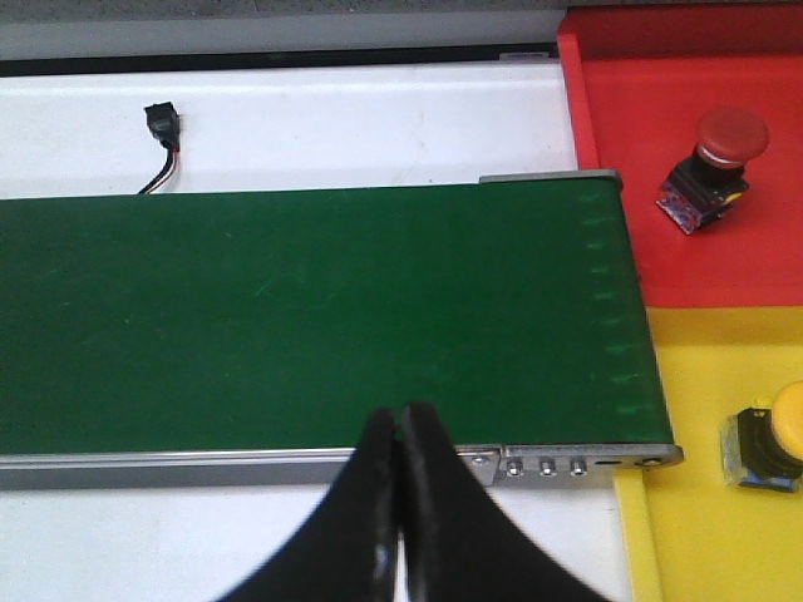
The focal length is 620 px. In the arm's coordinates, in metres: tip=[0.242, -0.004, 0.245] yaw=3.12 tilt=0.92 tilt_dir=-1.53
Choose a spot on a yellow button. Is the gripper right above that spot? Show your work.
Yellow button: pixel (787, 408)
Where the gripper would land: (445, 573)
Gap right in the image ≈ 0.153 m
Gap up in the image ≈ 0.062 m
Image right, in the arm's axes = (cos(yaw), sin(yaw)) = (cos(3.12), sin(3.12)) = (-1.000, 0.022)
Image up, in the arm's axes = (-sin(yaw), cos(yaw)) = (-0.022, -1.000)
Move = gap right × image right + gap up × image up = 0.153 × (-1.000, 0.022) + 0.062 × (-0.022, -1.000) = (-0.154, -0.059) m
Target = tip + move = (0.242, -0.004) + (-0.154, -0.059) = (0.088, -0.063) m
Length of the move = √((-0.154)² + (-0.059)²) = 0.165 m
Lined up (within 0.02 m)? 0.165 ≥ 0.02, so no
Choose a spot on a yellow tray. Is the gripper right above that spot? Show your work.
Yellow tray: pixel (704, 538)
Where the gripper would land: (445, 573)
Gap right in the image ≈ 0.130 m
Gap up in the image ≈ 0.022 m
Image right, in the arm's axes = (cos(yaw), sin(yaw)) = (cos(3.12), sin(3.12)) = (-1.000, 0.022)
Image up, in the arm's axes = (-sin(yaw), cos(yaw)) = (-0.022, -1.000)
Move = gap right × image right + gap up × image up = 0.130 × (-1.000, 0.022) + 0.022 × (-0.022, -1.000) = (-0.130, -0.019) m
Target = tip + move = (0.242, -0.004) + (-0.130, -0.019) = (0.112, -0.023) m
Length of the move = √((-0.130)² + (-0.019)²) = 0.131 m
Lined up (within 0.02 m)? 0.131 ≥ 0.02, so no
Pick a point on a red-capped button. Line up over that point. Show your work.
Red-capped button: pixel (732, 134)
Where the gripper would land: (445, 573)
Gap right in the image ≈ 0.170 m
Gap up in the image ≈ 0.218 m
Image right, in the arm's axes = (cos(yaw), sin(yaw)) = (cos(3.12), sin(3.12)) = (-1.000, 0.022)
Image up, in the arm's axes = (-sin(yaw), cos(yaw)) = (-0.022, -1.000)
Move = gap right × image right + gap up × image up = 0.170 × (-1.000, 0.022) + 0.218 × (-0.022, -1.000) = (-0.175, -0.214) m
Target = tip + move = (0.242, -0.004) + (-0.175, -0.214) = (0.067, -0.218) m
Length of the move = √((-0.175)² + (-0.214)²) = 0.276 m
Already lined up (within 0.02 m)? 0.276 ≥ 0.02, so no
